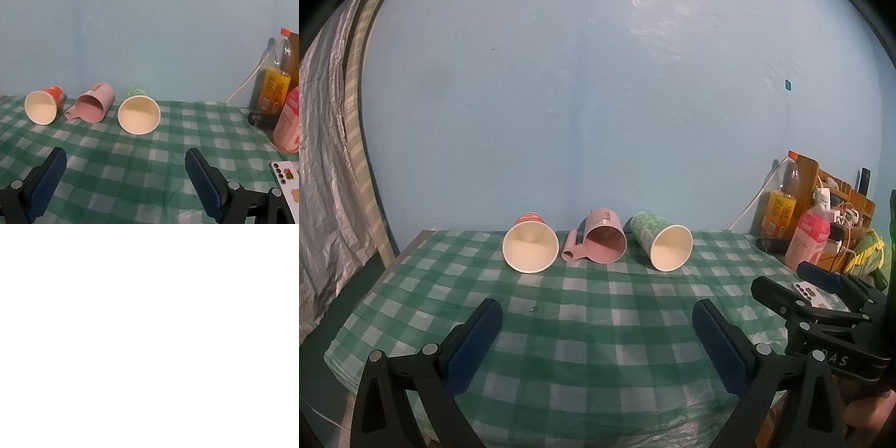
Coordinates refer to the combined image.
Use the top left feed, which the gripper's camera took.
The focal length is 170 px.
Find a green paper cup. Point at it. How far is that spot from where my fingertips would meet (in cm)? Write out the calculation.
Where the fingertips would meet: pixel (127, 153), depth ≈ 12.9 cm
Green paper cup: pixel (139, 115), depth ≈ 39.0 cm
Ahead = object depth − fingertip depth = 39.0 − 12.9 = 26.1 cm
Right of the fingertips ≈ 2.8 cm
Down from the fingertips ≈ -1.6 cm
Straight-line distance = √(ahead² + right² + down²) = √(26.1² + 2.8² + (-1.6)²) = 26.3 cm
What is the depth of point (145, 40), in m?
0.402
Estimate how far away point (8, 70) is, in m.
0.493
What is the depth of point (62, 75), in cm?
47.7
